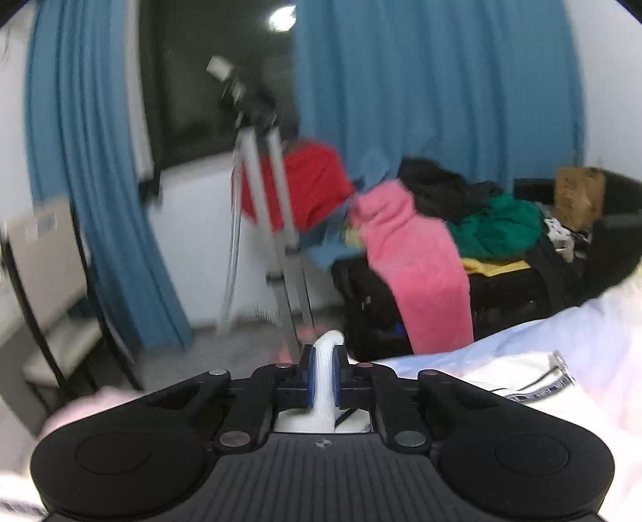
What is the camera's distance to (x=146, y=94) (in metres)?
1.096

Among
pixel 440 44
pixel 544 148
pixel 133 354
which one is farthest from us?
pixel 133 354

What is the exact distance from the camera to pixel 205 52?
103.7 cm

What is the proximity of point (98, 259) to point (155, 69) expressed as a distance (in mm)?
1035

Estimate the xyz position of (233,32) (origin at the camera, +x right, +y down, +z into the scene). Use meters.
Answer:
(-0.424, -1.160, 0.990)

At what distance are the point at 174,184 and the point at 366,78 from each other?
1000 millimetres

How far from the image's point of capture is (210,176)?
1.260 m

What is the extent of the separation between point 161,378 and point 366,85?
5.353 ft

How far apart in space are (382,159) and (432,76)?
1.457 ft

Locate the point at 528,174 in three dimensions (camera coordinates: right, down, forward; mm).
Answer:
(997, -513, 1141)

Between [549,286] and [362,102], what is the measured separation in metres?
0.941

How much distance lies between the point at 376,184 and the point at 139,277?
1251mm

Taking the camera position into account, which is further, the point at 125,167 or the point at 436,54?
the point at 125,167

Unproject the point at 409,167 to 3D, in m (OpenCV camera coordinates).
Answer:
(0.340, -0.448, 1.096)

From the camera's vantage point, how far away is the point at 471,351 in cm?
34.8

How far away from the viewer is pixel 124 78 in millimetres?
940

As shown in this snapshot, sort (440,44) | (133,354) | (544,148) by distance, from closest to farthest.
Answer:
(440,44) → (544,148) → (133,354)

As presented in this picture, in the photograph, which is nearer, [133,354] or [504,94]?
[504,94]

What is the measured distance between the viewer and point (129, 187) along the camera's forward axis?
116.6 centimetres

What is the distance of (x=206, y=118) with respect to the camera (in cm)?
120.7

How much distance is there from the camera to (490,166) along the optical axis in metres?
1.125

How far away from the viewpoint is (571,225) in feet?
3.102

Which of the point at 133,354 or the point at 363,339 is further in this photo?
the point at 133,354
